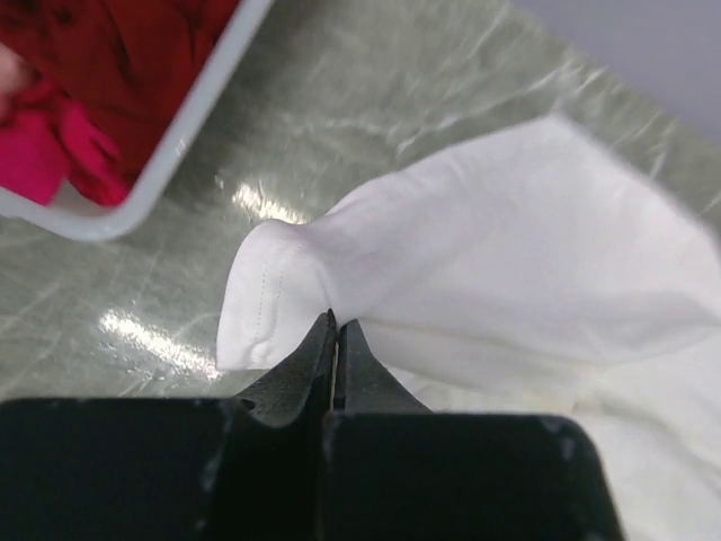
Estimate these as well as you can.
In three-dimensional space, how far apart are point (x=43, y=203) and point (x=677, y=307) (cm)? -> 38.6cm
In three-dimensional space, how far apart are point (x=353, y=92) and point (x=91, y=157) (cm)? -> 20.7cm
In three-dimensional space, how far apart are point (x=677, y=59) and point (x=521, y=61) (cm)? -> 12.1cm
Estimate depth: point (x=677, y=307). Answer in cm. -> 28.6cm
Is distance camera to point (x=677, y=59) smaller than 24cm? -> nope
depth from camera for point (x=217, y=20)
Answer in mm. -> 256mm
